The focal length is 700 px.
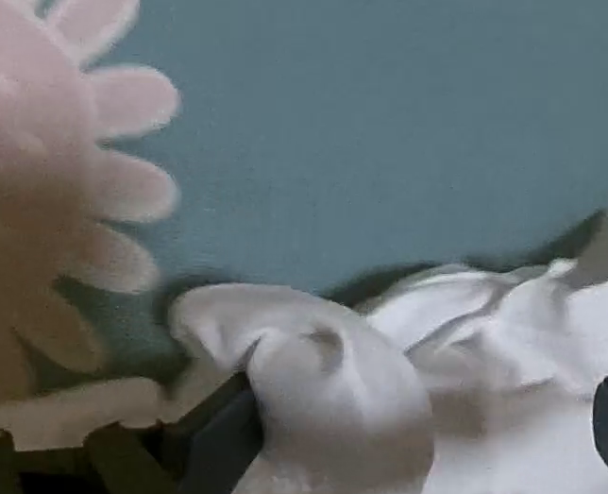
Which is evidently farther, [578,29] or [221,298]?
[578,29]

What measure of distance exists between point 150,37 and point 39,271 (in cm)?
6.8

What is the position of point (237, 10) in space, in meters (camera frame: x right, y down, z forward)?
(-0.020, -0.066, 0.191)

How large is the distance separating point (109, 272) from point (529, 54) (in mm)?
175

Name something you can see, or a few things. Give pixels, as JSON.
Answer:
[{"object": "shirt", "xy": [490, 388]}]

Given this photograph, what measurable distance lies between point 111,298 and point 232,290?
0.112ft

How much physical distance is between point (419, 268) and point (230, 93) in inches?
3.76

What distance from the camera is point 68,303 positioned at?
0.184 meters

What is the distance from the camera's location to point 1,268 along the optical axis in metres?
0.172

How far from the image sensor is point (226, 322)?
0.183m

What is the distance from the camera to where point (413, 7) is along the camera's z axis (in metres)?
0.223

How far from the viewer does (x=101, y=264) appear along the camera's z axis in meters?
0.187

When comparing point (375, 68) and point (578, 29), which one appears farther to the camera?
point (578, 29)

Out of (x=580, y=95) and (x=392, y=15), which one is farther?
(x=580, y=95)

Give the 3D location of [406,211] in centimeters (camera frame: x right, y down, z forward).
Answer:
(3.5, -1.2, 24.0)

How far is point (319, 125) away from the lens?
0.214 meters

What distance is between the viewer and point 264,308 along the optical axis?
0.593ft

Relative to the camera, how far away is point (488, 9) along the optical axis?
0.241 meters
